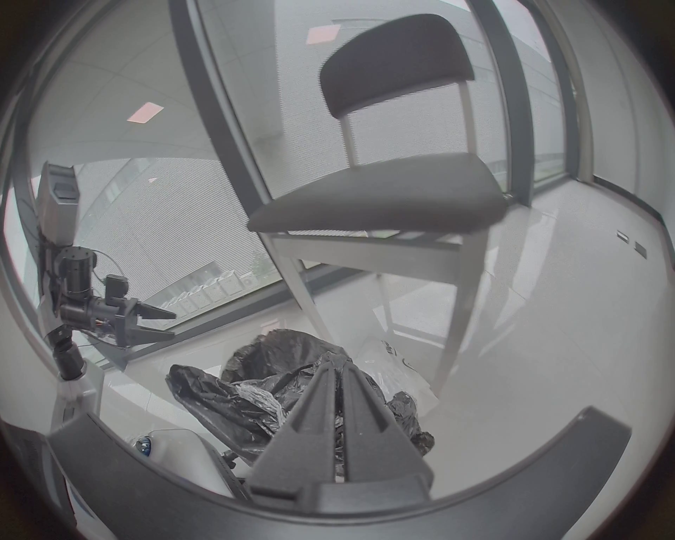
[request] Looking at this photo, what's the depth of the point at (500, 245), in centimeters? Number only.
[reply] 62.5
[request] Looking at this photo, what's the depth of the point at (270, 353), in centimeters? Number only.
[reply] 29.0
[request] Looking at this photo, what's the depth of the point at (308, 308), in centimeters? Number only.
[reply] 44.7
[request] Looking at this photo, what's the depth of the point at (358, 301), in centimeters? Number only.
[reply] 66.8
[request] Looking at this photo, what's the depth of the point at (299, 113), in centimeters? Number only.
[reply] 56.1
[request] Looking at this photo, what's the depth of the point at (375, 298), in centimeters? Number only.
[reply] 65.4
